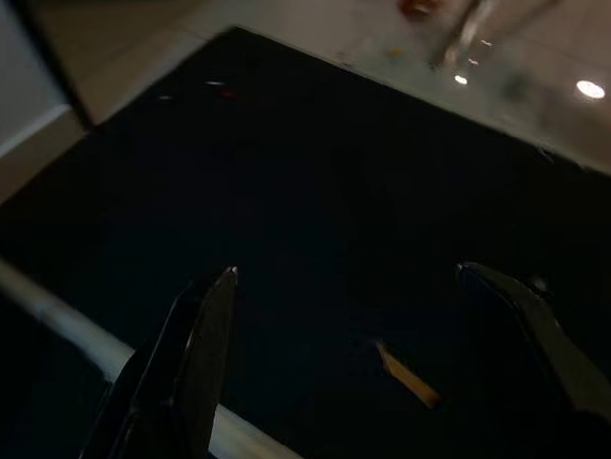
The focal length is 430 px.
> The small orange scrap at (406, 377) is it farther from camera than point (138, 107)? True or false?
False.
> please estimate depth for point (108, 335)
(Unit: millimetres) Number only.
791
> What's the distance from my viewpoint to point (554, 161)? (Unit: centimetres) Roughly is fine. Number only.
105
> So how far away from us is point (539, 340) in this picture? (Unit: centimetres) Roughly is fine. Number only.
8
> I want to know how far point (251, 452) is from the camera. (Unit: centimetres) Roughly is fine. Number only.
69
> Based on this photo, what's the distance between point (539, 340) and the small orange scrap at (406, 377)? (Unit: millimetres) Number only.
734
